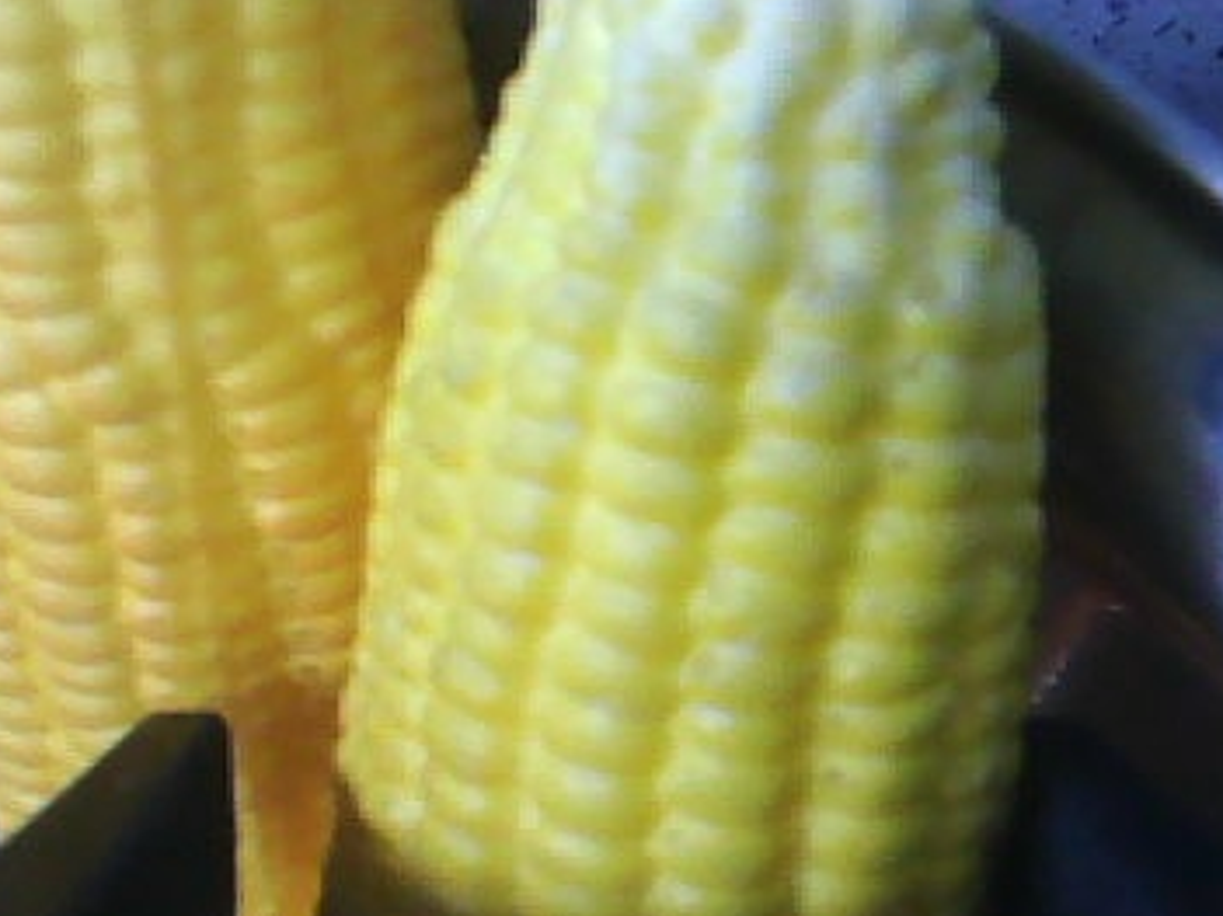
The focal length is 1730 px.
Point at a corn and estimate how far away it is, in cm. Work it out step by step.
Position in the image: (688, 660)
Edges: (385, 441), (1036, 513)
Apparent size = √((1036 - 385)² + (513 - 441)²) = 655 px
Real size ≈ 4.1 cm
Distance = focal length · real size / apparent size = 1730 · 4.1 / 655 = 10.8 cm
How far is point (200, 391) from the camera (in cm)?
11.9
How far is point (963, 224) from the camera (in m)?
0.10
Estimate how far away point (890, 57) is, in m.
0.10
